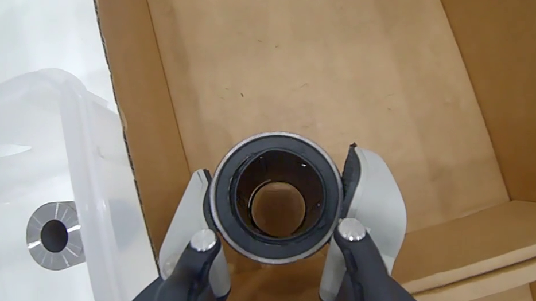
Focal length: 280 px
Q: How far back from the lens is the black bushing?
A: around 10.5 cm
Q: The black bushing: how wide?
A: around 5.2 cm
